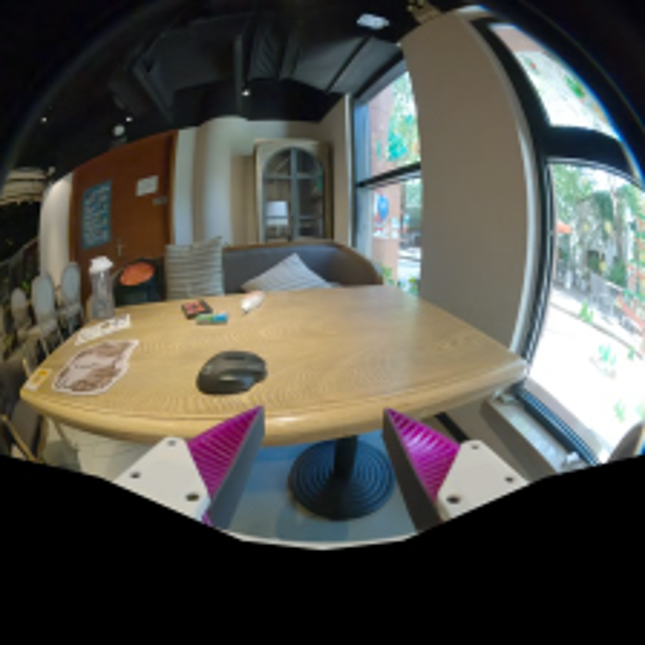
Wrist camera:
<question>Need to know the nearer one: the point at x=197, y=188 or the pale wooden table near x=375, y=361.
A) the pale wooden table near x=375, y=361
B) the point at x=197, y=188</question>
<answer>A) the pale wooden table near x=375, y=361</answer>
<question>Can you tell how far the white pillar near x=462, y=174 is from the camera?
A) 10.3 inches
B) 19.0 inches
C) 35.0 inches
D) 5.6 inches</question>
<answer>C) 35.0 inches</answer>
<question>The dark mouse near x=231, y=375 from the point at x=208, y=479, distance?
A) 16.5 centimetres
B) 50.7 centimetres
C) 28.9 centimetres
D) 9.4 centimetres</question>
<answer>C) 28.9 centimetres</answer>
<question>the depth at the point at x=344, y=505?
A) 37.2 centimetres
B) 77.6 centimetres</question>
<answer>B) 77.6 centimetres</answer>
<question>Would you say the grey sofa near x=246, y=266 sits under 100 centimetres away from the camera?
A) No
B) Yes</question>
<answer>A) No</answer>
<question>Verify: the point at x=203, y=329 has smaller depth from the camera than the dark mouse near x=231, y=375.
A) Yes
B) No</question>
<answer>B) No</answer>
